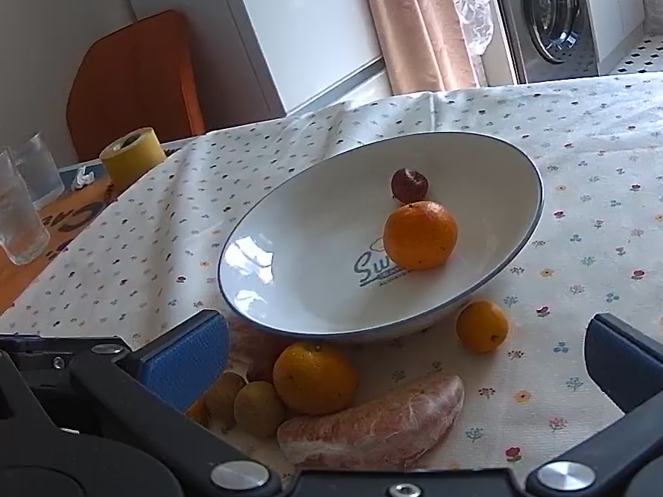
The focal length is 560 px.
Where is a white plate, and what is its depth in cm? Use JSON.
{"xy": [270, 249], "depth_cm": 36.8}
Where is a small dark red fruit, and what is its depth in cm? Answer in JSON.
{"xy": [409, 184], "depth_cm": 39.5}
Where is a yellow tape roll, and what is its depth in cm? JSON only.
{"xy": [133, 154], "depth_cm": 61.7}
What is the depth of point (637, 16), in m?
2.48
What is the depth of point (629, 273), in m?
0.28
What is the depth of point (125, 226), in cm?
51.9
